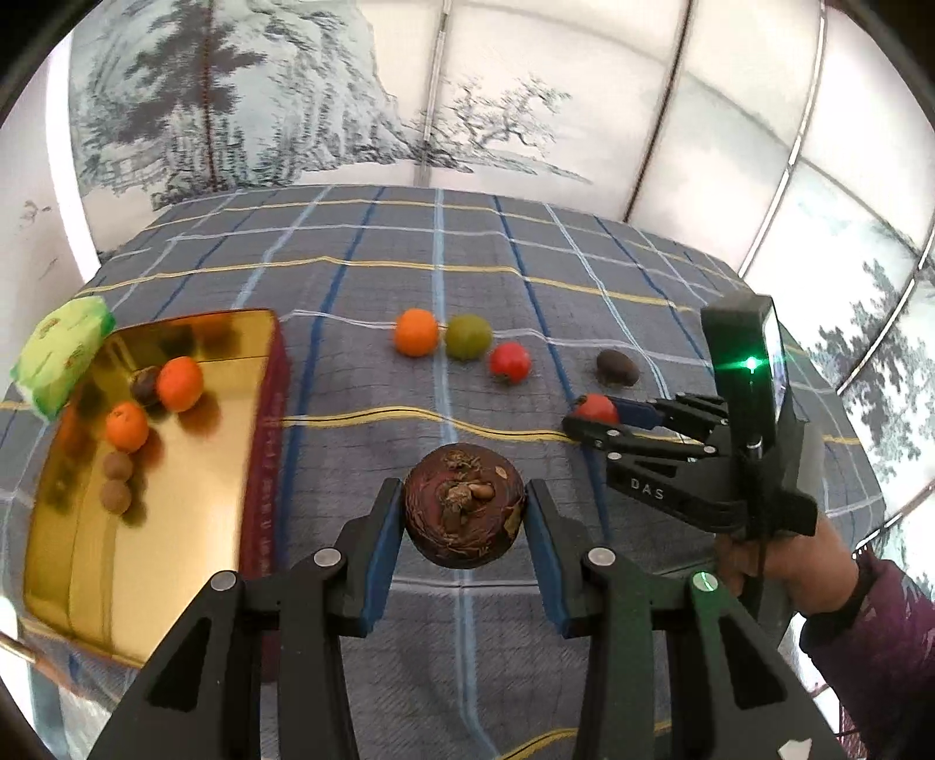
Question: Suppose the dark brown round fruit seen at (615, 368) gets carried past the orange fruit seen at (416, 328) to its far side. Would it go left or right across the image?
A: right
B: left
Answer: B

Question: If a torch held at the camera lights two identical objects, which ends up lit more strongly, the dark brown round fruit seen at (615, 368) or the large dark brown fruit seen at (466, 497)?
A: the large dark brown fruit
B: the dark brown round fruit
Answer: A

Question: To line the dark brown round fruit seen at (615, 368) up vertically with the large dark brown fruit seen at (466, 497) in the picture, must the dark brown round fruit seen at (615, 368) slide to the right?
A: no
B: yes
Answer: A

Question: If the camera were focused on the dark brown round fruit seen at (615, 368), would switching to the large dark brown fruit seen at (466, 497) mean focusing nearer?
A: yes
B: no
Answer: A

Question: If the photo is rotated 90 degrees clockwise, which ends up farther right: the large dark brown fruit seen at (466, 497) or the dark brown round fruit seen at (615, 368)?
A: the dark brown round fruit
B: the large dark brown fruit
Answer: A

